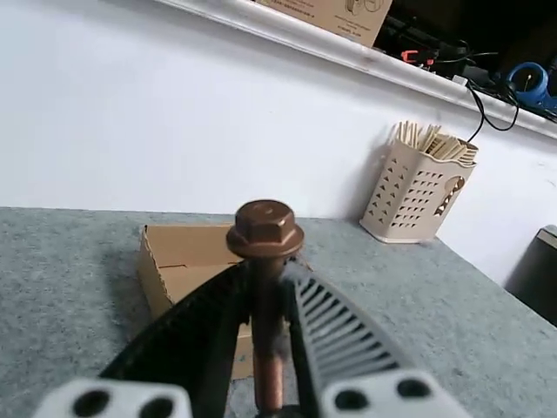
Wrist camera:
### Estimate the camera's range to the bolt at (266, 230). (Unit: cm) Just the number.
10

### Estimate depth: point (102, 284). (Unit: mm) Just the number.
356

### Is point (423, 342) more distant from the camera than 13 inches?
Yes.

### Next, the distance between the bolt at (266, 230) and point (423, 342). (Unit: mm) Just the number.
386

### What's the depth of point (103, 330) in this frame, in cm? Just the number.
31

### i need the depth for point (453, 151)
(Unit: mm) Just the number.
612

